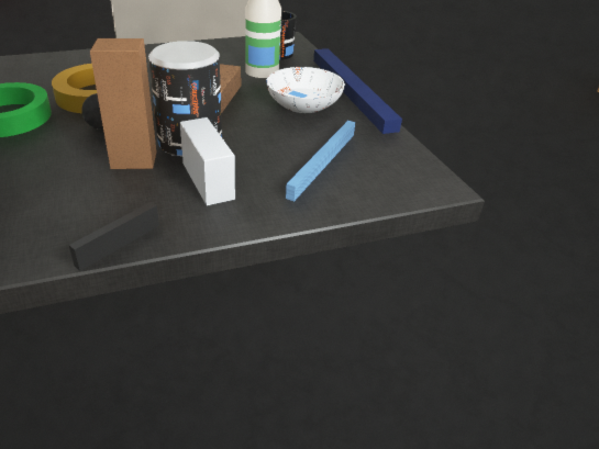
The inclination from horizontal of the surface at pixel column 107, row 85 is 90°.
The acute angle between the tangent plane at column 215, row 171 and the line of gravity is 0°.
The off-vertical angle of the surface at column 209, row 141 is 90°.
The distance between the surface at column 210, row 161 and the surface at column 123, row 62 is 5 inches.
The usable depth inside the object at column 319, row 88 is 1 inch.
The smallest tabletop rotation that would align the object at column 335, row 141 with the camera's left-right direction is 64°.
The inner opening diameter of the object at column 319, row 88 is 4 inches.
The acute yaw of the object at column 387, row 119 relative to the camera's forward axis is 21°.
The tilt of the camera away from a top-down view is 52°.
